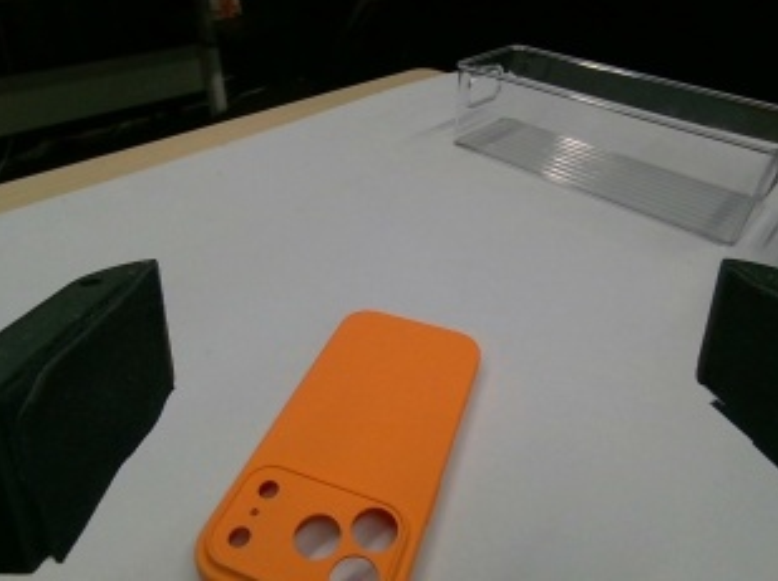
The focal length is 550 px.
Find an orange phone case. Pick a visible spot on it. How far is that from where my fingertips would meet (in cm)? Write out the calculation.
Where the fingertips would meet: at (448, 289), depth ~ 11.2 cm
Orange phone case: at (321, 516), depth ~ 20.3 cm
Ahead = object depth - fingertip depth = 20.3 - 11.2 = 9.1 cm
Right of the fingertips ~ -3.9 cm
Down from the fingertips ~ 8.7 cm
Straight-line distance = sqrt(ahead**2 + right**2 + down**2) = sqrt(9.1**2 + (-3.9)**2 + 8.7**2) = 13.2 cm
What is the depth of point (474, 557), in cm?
20.4
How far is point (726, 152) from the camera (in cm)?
37.1
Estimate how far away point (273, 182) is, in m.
0.443
